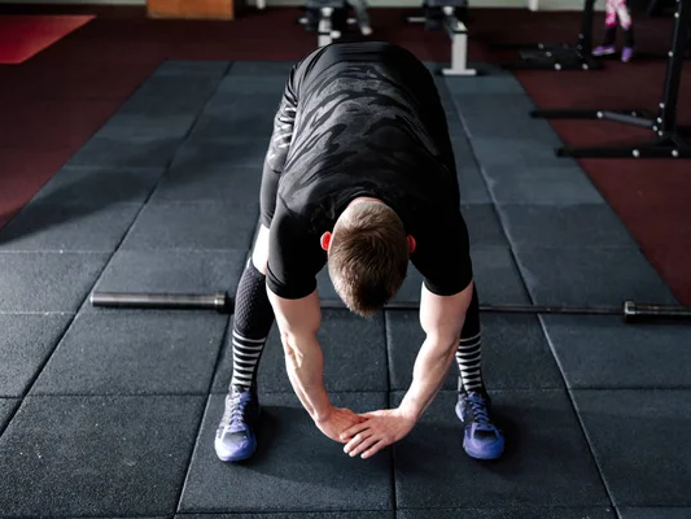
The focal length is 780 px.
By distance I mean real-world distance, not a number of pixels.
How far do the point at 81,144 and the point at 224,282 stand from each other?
5.03 ft

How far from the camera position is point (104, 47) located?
5219 millimetres

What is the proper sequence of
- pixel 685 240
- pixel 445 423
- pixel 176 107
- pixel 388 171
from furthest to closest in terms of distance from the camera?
pixel 176 107
pixel 685 240
pixel 445 423
pixel 388 171

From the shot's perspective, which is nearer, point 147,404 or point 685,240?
point 147,404

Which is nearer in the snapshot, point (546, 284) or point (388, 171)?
point (388, 171)

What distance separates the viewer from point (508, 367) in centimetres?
196

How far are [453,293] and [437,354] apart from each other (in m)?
0.14

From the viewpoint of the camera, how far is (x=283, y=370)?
197cm

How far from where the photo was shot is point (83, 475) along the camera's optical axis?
5.31ft

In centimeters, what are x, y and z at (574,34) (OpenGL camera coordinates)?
(163, 160, -555)

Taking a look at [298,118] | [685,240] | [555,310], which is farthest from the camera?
[685,240]

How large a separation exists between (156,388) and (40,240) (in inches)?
39.2

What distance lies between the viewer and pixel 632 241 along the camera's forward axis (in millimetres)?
2598

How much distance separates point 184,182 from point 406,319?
1.31 metres

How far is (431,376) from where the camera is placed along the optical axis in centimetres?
141

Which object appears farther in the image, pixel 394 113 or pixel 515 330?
pixel 515 330

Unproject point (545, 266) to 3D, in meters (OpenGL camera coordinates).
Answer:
(0.63, -0.02, -2.45)

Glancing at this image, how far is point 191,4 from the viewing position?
6040mm

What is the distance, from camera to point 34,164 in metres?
3.30

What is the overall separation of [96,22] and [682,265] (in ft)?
16.0

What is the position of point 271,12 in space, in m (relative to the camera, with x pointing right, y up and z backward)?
(-0.59, 1.99, -6.29)

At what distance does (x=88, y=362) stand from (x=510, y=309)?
3.64 feet

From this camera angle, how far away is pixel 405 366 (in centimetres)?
197
